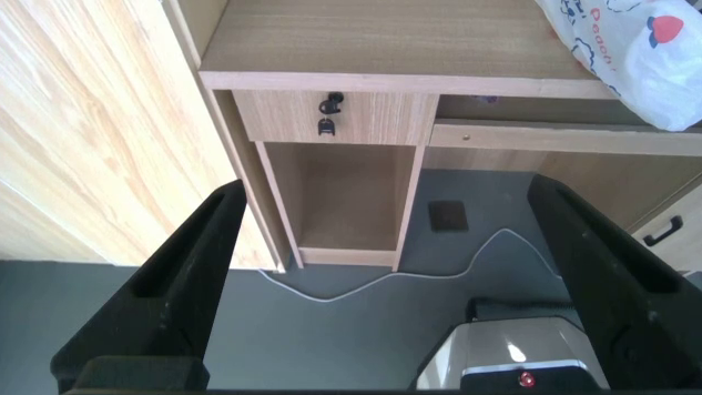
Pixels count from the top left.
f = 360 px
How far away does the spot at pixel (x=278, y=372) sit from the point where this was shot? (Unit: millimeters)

928 mm.

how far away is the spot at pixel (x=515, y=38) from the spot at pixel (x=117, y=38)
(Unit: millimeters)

525 mm.

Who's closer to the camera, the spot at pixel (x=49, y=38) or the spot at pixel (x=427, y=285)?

The spot at pixel (x=49, y=38).

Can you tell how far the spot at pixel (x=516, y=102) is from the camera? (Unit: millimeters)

586 mm.

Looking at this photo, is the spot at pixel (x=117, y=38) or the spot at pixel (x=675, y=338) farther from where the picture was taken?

The spot at pixel (x=117, y=38).

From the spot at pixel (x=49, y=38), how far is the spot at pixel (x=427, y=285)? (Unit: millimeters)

963 mm.

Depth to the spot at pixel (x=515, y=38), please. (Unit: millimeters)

521 mm.

